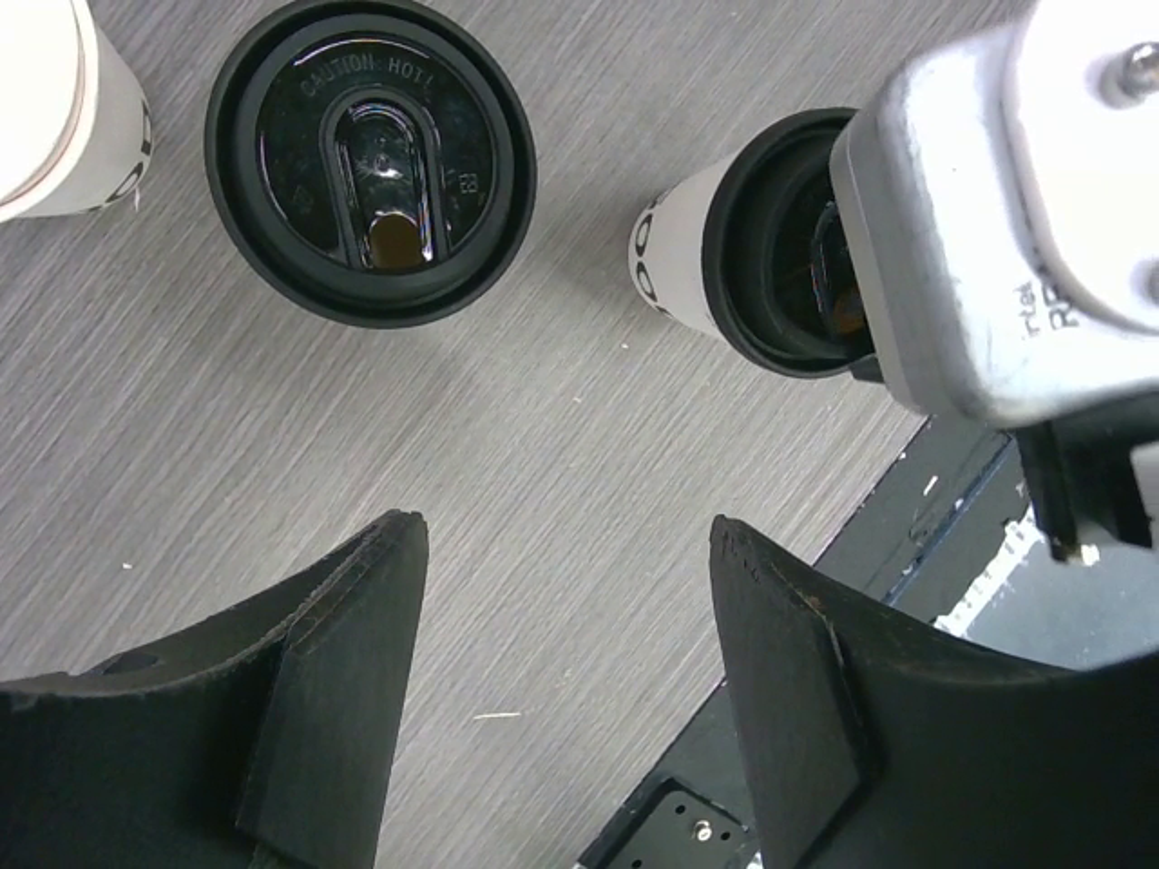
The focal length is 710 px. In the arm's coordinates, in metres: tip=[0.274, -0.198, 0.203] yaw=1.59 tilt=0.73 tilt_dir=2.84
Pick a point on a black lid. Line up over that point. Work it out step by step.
Black lid: pixel (372, 152)
Going straight down, the gripper lands at: (456, 404)
Error right in the image ~ -0.034 m
Error up in the image ~ 0.085 m
Image right, in the arm's axes = (cos(yaw), sin(yaw)) = (cos(1.59), sin(1.59)) = (-0.019, 1.000)
Image up, in the arm's axes = (-sin(yaw), cos(yaw)) = (-1.000, -0.019)
Move = error right * image right + error up * image up = -0.034 * (-0.019, 1.000) + 0.085 * (-1.000, -0.019) = (-0.084, -0.036) m
Goal = tip + move = (0.274, -0.198) + (-0.084, -0.036) = (0.190, -0.234) m
Length of the move = sqrt((-0.084)**2 + (-0.036)**2) = 0.091 m
Lined up already (within 0.02 m)? 0.091 >= 0.02, so no
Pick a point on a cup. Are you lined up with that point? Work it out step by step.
Cup: pixel (78, 131)
Going straight down, the gripper lands at: (456, 404)
Error right in the image ~ -0.103 m
Error up in the image ~ 0.087 m
Image right, in the arm's axes = (cos(yaw), sin(yaw)) = (cos(1.59), sin(1.59)) = (-0.019, 1.000)
Image up, in the arm's axes = (-sin(yaw), cos(yaw)) = (-1.000, -0.019)
Move = error right * image right + error up * image up = -0.103 * (-0.019, 1.000) + 0.087 * (-1.000, -0.019) = (-0.085, -0.105) m
Goal = tip + move = (0.274, -0.198) + (-0.085, -0.105) = (0.189, -0.303) m
Length of the move = sqrt((-0.085)**2 + (-0.105)**2) = 0.135 m
Lined up (within 0.02 m)? 0.135 >= 0.02, so no
